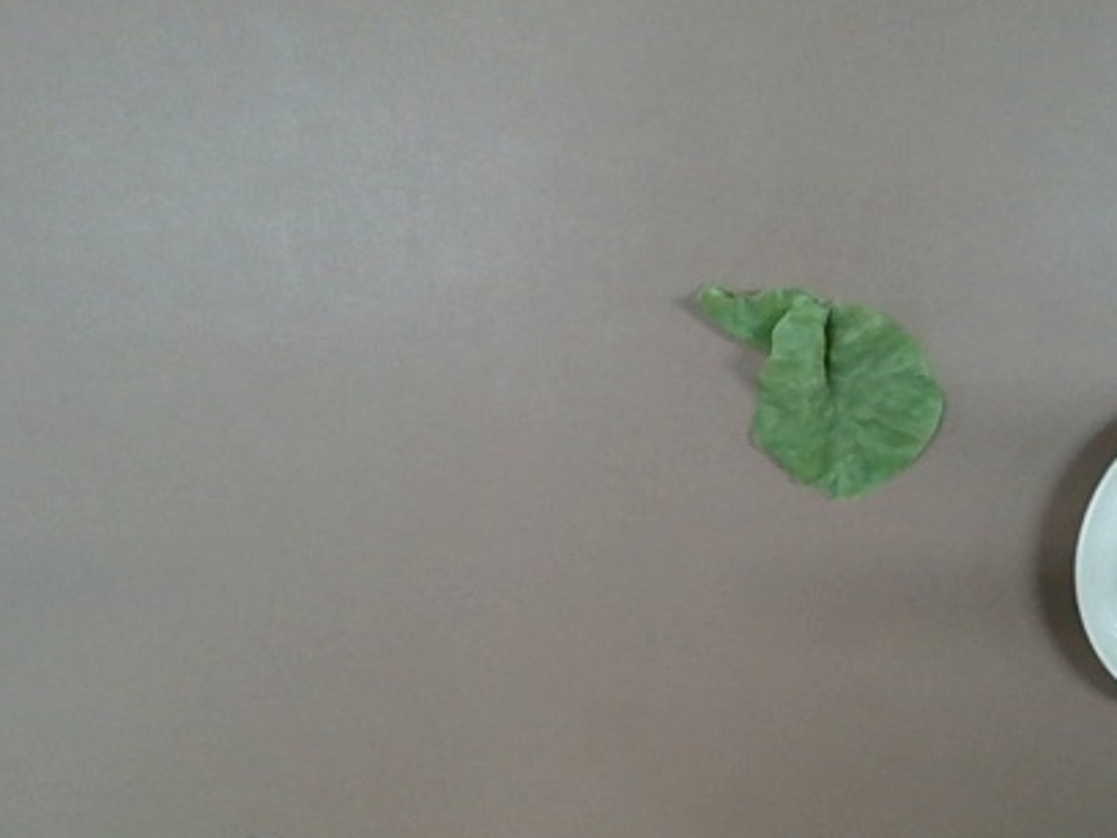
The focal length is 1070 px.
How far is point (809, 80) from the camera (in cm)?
56.5
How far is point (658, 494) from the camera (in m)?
0.609
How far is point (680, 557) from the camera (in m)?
0.617
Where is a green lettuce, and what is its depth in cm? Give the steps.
Location: (847, 409)
Edge pixels: (798, 291), (874, 485)
Size in the image = sqrt((874 - 798)^2 + (485 - 291)^2) = 208 px
Real size ≈ 11.7 cm
Depth = focal length * real size / size in the image = 1070 * 11.7 / 208 = 60.2 cm
